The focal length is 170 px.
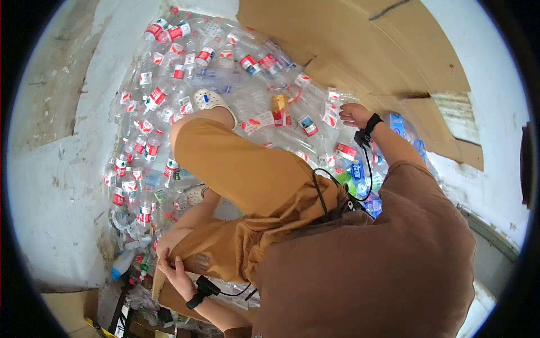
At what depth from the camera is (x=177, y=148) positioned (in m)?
0.298

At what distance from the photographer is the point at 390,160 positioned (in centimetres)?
33.2

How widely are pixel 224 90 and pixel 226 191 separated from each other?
0.504 metres

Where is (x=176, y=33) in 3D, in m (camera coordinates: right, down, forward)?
(-0.370, -0.513, 0.449)

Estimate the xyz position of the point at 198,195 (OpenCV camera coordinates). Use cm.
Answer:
(-33.1, 14.0, 73.3)

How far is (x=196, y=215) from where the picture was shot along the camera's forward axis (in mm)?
569

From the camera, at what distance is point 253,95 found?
709 mm

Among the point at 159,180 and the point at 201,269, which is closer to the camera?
the point at 201,269

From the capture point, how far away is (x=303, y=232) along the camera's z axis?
12.52 inches

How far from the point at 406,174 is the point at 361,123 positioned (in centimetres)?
27.6

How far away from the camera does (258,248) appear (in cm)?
35.7

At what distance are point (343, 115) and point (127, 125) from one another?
0.877 m

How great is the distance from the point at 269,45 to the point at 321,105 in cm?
36.0

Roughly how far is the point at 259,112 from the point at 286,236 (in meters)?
0.548

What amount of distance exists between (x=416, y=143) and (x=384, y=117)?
8.88 inches

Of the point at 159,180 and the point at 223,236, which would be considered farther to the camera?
the point at 159,180

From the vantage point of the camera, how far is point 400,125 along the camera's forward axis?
0.647 metres

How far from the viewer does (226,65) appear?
1.860ft

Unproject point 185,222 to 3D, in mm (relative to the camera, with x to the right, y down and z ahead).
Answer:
(-290, 193, 513)

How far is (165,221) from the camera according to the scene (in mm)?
753
